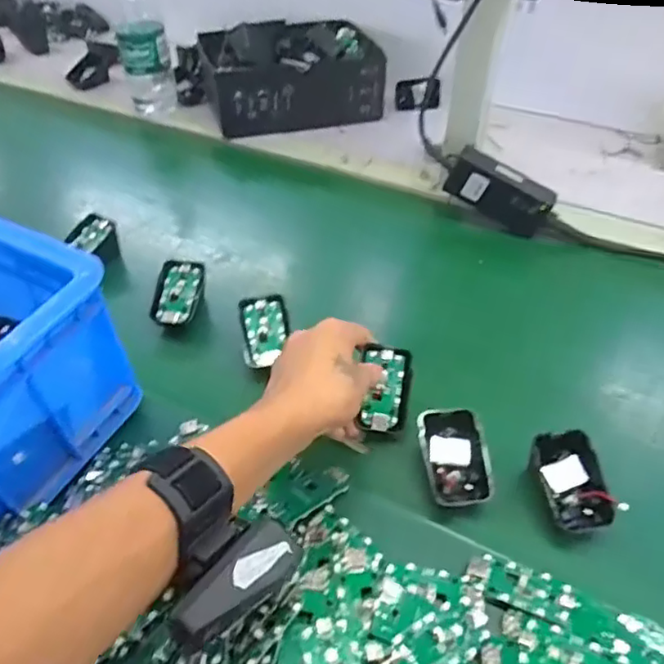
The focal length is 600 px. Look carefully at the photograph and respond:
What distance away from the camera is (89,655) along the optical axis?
25.8 cm

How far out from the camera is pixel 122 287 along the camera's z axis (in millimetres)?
684

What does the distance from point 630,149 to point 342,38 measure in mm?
457

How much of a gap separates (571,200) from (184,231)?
24.89 inches

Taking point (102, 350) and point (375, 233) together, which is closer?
point (102, 350)

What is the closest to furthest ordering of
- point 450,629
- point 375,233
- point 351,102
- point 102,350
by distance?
1. point 450,629
2. point 102,350
3. point 351,102
4. point 375,233

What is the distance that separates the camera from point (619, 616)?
1.227 ft

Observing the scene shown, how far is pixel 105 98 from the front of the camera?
39.78 inches

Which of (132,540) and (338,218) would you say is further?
(338,218)

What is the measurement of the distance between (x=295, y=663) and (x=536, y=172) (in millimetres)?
649

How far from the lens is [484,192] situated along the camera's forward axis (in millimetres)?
658

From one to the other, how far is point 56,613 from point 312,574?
18.1cm

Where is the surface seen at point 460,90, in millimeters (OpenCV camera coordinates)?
(141, -266, 663)

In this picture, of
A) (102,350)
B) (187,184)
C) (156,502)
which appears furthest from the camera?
(187,184)

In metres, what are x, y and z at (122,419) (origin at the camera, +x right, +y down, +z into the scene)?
(-0.167, 0.070, 0.476)

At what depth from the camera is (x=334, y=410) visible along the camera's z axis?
0.381 m

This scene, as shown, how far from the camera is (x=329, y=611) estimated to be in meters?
0.363

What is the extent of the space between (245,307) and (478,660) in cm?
33.1

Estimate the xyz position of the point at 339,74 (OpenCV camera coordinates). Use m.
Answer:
(0.010, -0.356, 0.827)

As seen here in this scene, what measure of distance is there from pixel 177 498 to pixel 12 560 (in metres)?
0.073

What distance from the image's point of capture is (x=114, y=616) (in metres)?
0.263

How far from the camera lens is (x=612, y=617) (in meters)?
0.373
